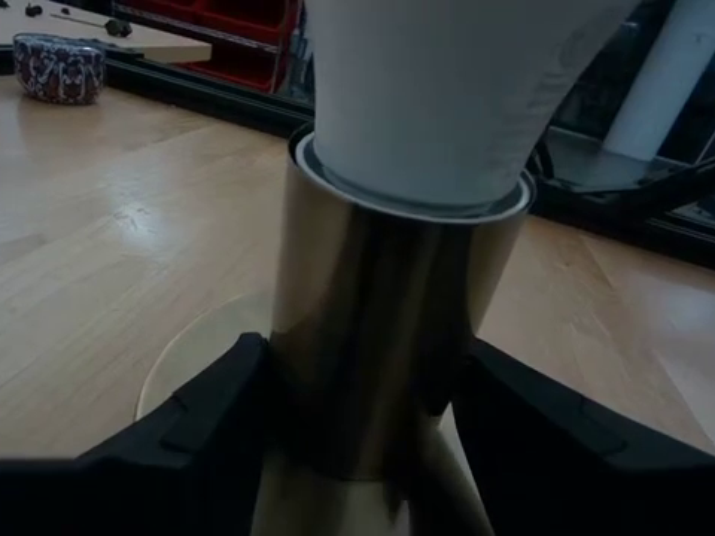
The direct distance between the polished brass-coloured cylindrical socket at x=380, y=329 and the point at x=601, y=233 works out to 361 mm.
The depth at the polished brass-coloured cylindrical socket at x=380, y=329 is 78 mm.
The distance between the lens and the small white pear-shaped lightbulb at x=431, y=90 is 60 mm.
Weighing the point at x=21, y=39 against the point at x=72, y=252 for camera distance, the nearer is the point at x=72, y=252.
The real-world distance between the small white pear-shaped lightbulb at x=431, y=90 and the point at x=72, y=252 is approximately 174 mm.
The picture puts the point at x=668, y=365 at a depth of 234 mm.
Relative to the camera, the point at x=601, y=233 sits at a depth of 387 mm.
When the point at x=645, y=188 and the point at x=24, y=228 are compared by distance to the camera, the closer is the point at x=24, y=228.
